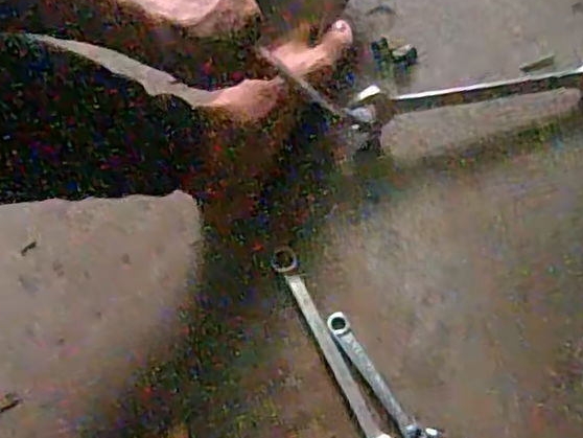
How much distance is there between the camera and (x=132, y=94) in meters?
0.46

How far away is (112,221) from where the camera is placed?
61.0cm

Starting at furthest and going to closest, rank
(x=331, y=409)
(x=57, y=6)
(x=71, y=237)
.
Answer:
1. (x=71, y=237)
2. (x=331, y=409)
3. (x=57, y=6)

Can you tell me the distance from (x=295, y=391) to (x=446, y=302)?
0.15 meters

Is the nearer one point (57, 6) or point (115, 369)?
point (57, 6)

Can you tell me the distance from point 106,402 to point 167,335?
73 mm

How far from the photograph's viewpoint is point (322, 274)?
582 millimetres

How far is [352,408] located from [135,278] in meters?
0.21

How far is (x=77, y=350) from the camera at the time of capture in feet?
1.84

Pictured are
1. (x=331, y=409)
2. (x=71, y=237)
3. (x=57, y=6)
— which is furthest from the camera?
(x=71, y=237)

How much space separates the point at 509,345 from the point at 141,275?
313 millimetres

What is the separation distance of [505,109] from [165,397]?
40.2 centimetres

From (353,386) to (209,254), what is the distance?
166 millimetres

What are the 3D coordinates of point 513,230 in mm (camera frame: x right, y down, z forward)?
(195, 10, 610)

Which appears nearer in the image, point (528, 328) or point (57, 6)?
point (57, 6)

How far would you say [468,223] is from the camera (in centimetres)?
61.3

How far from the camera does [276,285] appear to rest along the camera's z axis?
58.2 centimetres

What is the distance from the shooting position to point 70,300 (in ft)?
1.90

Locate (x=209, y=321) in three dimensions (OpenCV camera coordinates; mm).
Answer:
(-69, 86, 578)

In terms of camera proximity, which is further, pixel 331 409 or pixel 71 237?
pixel 71 237

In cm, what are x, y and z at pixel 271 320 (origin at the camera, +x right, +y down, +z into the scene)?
(-1.7, 8.5, 57.6)

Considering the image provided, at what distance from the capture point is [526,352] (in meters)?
0.55

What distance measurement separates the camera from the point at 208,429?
1.762 feet
